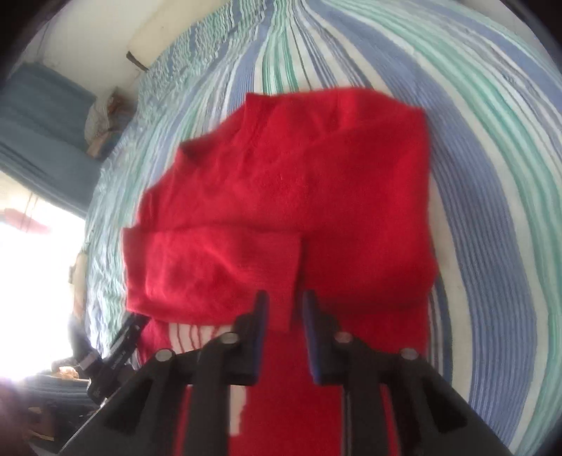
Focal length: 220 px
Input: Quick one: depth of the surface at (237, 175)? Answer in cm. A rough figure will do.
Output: 20 cm
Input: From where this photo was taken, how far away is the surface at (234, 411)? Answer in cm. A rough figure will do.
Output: 13 cm
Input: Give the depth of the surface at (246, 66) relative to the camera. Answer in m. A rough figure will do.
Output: 0.30 m
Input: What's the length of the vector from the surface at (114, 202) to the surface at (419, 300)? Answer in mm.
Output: 731 mm
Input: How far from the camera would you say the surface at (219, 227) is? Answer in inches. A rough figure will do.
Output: 7 in
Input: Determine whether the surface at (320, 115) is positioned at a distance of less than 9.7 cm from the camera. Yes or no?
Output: No
